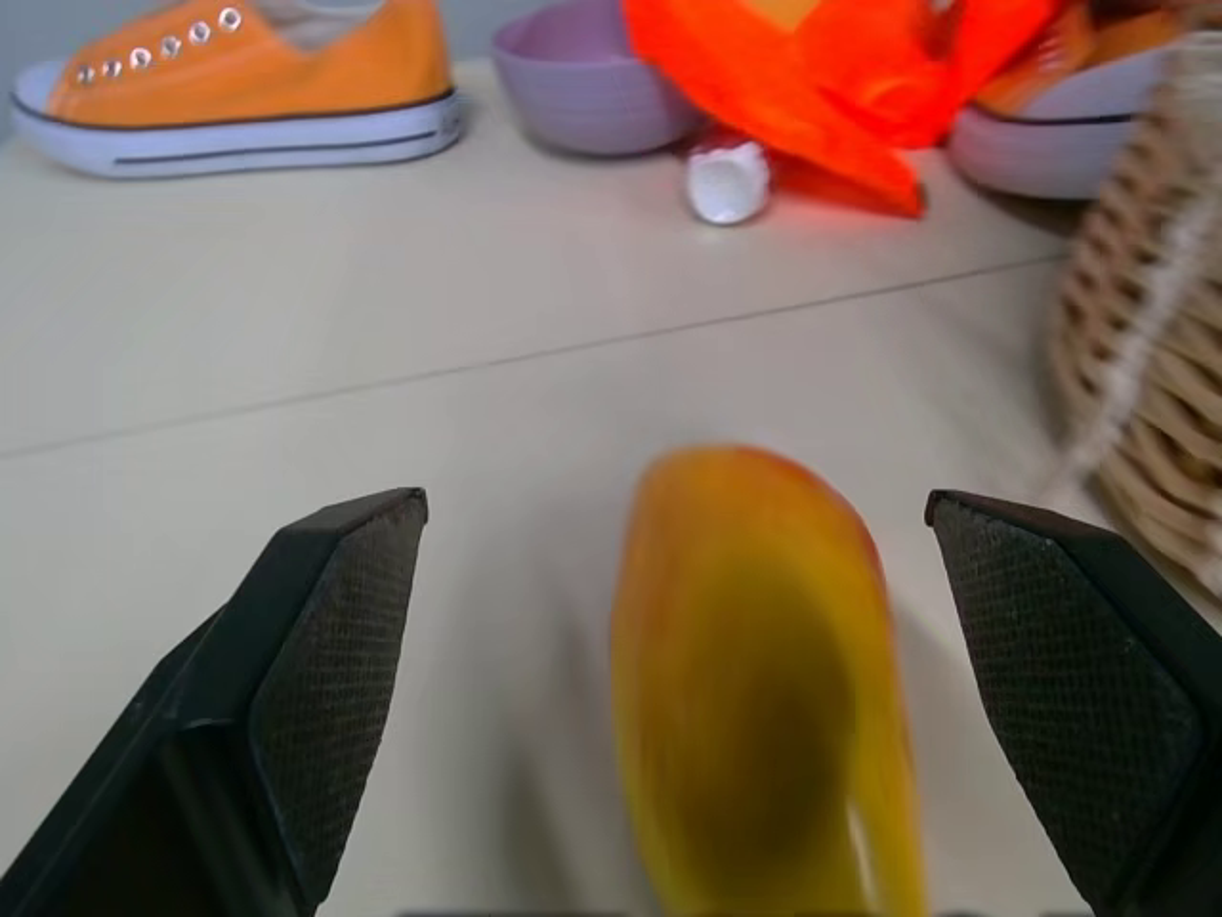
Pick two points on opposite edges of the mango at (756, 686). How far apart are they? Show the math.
True span ~ 4.8 cm
Opposite edges: (613, 699), (896, 674)
Span in pixels = sqrt((896 - 613)**2 + (699 - 674)**2) = 284 px
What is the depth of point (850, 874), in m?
0.104
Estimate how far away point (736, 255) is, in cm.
30.9
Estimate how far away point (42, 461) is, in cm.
23.6
